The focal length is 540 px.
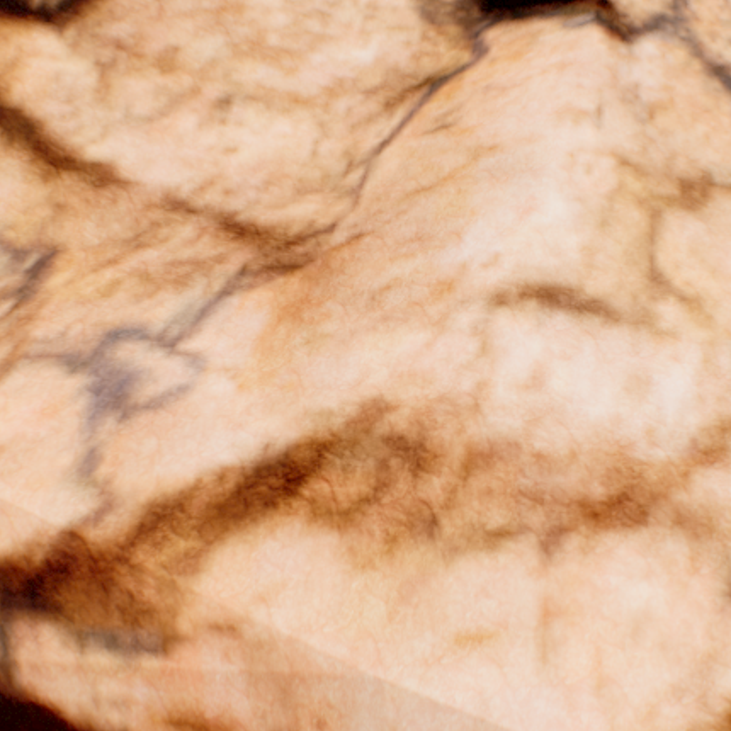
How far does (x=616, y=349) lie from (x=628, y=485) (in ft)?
1.90

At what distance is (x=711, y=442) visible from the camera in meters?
2.05

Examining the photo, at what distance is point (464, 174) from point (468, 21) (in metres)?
1.67

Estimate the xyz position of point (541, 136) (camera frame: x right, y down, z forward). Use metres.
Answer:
(0.90, -1.15, 2.73)

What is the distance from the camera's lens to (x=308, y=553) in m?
1.83

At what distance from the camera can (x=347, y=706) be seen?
1635mm

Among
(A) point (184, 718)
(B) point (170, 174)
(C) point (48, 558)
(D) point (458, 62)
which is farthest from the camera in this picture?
(D) point (458, 62)

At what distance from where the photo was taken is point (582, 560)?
70.1 inches

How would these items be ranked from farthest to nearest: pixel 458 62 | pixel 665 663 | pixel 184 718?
pixel 458 62 > pixel 184 718 > pixel 665 663

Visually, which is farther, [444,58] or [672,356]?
[444,58]

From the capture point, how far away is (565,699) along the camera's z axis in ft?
5.20

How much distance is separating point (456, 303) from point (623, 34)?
217 cm

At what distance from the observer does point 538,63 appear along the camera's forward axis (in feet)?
10.3

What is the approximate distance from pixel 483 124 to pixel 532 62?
22.6 inches

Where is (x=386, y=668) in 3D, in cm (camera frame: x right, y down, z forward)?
(7, 90, 158)

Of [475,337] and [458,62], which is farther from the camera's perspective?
[458,62]

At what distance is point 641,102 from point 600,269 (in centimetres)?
123

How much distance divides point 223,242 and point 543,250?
5.51 ft

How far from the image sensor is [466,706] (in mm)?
1554

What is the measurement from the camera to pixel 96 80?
3336mm

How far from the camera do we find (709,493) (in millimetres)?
1948

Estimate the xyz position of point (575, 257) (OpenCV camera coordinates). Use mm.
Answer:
(940, -476, 2358)

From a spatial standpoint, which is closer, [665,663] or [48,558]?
[665,663]
